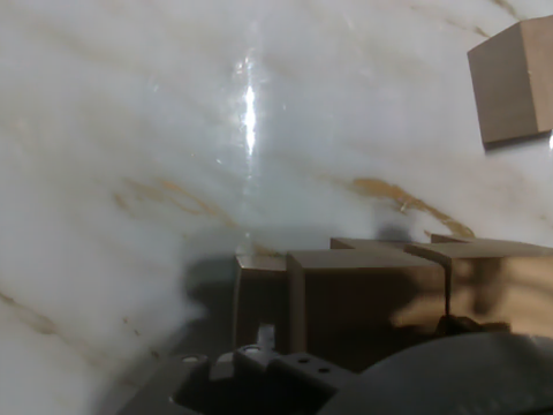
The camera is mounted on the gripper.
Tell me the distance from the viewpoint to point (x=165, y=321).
31.5 centimetres or so.
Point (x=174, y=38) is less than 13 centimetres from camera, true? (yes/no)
no
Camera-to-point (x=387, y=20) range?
About 32.1 centimetres from the camera.
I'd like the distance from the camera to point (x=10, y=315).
Roughly 30.5 centimetres from the viewpoint.
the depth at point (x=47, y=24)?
Roughly 30.1 centimetres.
